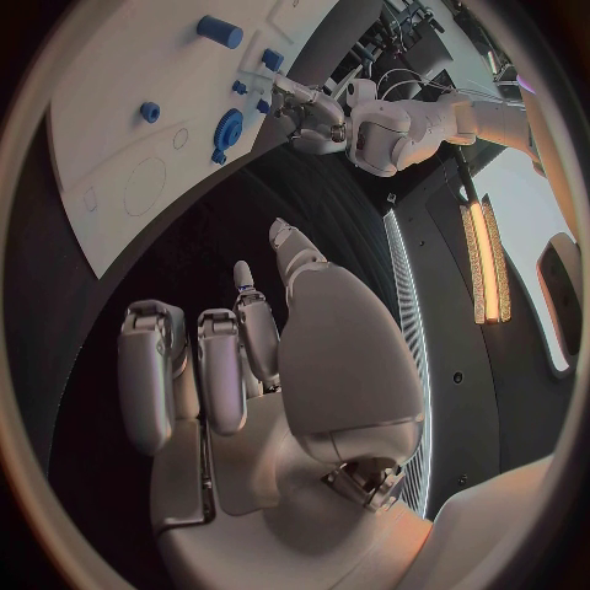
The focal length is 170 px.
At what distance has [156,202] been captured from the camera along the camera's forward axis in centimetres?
17.1

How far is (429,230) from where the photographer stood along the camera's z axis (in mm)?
1434

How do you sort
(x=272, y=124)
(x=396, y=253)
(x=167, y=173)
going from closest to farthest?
1. (x=167, y=173)
2. (x=272, y=124)
3. (x=396, y=253)

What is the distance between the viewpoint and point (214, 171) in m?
0.273

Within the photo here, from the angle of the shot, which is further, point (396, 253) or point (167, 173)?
point (396, 253)

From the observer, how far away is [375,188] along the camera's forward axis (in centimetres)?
229.6

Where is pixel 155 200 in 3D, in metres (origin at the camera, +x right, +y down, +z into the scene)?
(-0.181, -0.101, 0.166)

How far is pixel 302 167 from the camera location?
121.6 centimetres

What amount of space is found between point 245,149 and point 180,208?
19.7cm

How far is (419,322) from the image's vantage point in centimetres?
114.5

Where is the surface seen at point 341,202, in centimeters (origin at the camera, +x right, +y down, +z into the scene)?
(48.1, -70.3, 144.3)

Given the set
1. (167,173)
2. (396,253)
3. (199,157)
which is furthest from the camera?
(396,253)

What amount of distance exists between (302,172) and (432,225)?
1543 millimetres

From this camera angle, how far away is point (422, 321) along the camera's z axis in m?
1.132

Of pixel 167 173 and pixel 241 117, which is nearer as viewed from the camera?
pixel 167 173

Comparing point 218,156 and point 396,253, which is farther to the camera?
point 396,253

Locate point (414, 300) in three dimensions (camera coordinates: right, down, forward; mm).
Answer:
(1151, 44, 1283)

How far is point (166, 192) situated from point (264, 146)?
15.40 inches

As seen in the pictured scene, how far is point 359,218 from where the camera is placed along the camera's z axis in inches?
63.40

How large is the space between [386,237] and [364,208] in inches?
20.37

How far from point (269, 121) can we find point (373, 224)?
191.1 centimetres

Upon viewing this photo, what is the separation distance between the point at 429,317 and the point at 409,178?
1.969m

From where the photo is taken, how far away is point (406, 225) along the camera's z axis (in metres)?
1.835
